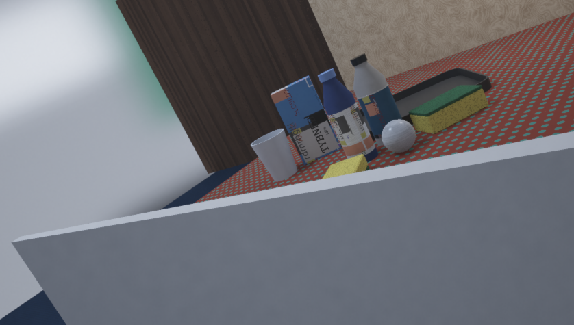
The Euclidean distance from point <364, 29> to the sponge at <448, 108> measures 0.864m.
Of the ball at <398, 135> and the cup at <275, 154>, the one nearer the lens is the ball.
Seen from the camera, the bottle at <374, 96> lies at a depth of 0.846m.
